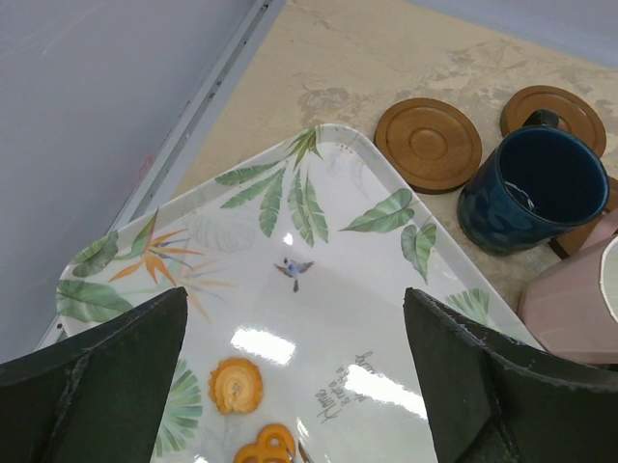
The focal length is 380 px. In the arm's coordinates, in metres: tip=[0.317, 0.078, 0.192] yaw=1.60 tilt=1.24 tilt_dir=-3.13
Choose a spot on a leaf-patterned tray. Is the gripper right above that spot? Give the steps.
Leaf-patterned tray: at (294, 251)
Where the gripper would land: (291, 345)
Gap right in the picture ≈ 0.001 m
Gap up in the picture ≈ 0.081 m
Picture right, in the arm's axes = (cos(yaw), sin(yaw)) = (cos(1.60), sin(1.60)) = (-0.029, 1.000)
Picture up, in the arm's axes = (-sin(yaw), cos(yaw)) = (-1.000, -0.029)
Move = gap right × picture right + gap up × picture up = 0.001 × (-0.029, 1.000) + 0.081 × (-1.000, -0.029) = (-0.081, -0.001) m
Goal = tip + move = (0.317, 0.078) + (-0.081, -0.001) = (0.236, 0.077) m
Distance to move = √((-0.081)² + (-0.001)²) = 0.081 m
Lined up (within 0.02 m)? 0.081 ≥ 0.02, so no
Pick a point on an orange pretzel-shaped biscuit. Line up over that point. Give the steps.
Orange pretzel-shaped biscuit: at (273, 443)
Where the gripper would land: (291, 345)
Gap right in the picture ≈ -0.012 m
Gap up in the picture ≈ -0.070 m
Picture right, in the arm's axes = (cos(yaw), sin(yaw)) = (cos(1.60), sin(1.60)) = (-0.029, 1.000)
Picture up, in the arm's axes = (-sin(yaw), cos(yaw)) = (-1.000, -0.029)
Move = gap right × picture right + gap up × picture up = -0.012 × (-0.029, 1.000) + (-0.070) × (-1.000, -0.029) = (0.070, -0.010) m
Goal = tip + move = (0.317, 0.078) + (0.070, -0.010) = (0.387, 0.068) m
Distance to move = √(0.070² + (-0.010)²) = 0.071 m
Lined up before moving (within 0.02 m)? 0.071 ≥ 0.02, so no
